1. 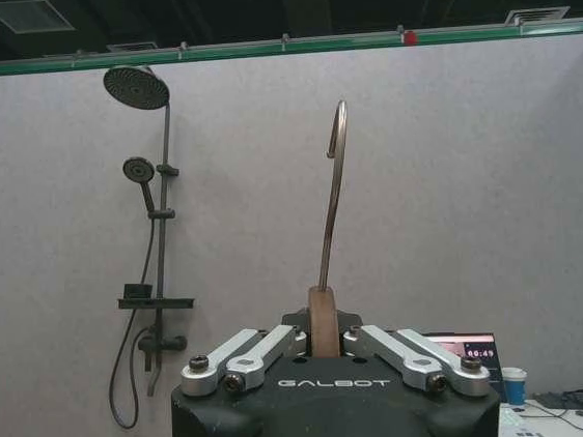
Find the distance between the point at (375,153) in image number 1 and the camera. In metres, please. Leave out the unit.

1.69

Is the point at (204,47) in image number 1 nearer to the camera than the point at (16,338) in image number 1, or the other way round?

point at (16,338) in image number 1

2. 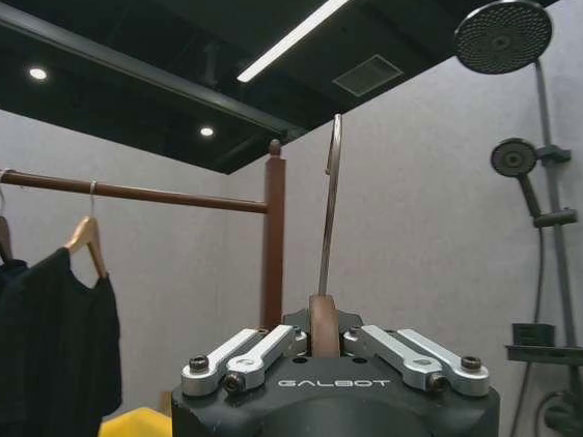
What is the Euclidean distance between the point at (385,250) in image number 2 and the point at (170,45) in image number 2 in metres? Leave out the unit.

4.08

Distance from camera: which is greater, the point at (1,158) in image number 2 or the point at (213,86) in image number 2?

point at (213,86) in image number 2

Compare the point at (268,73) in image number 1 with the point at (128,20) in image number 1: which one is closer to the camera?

point at (268,73) in image number 1

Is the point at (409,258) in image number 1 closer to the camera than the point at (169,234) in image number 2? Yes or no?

Yes

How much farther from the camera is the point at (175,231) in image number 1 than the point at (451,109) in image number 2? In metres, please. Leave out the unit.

0.23

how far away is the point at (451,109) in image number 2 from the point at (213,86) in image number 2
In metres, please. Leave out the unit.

3.86

